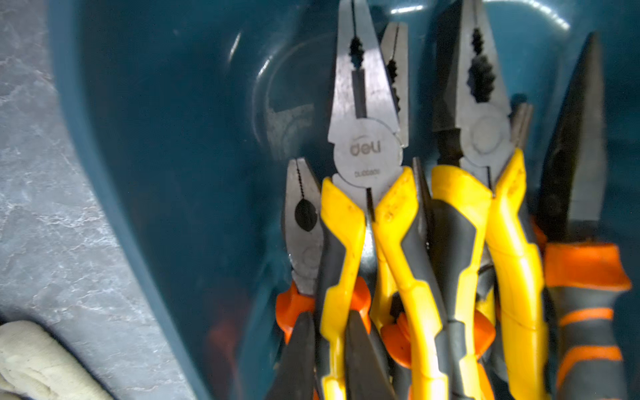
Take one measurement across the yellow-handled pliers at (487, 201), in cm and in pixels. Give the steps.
Actual size ≈ 3.3 cm
Opposite edges: (433, 210), (524, 195)
Apparent size = √((524 - 433)² + (210 - 195)²) = 92 px
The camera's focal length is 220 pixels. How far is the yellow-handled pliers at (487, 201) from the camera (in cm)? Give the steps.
Depth = focal length × actual size / apparent size = 220 × 3.3 / 92 = 7.9 cm
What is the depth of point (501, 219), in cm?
8.6
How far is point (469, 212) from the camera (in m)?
0.08
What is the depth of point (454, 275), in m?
0.09
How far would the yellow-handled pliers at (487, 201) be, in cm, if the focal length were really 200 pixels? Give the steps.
Depth = focal length × actual size / apparent size = 200 × 3.3 / 92 = 7.2 cm
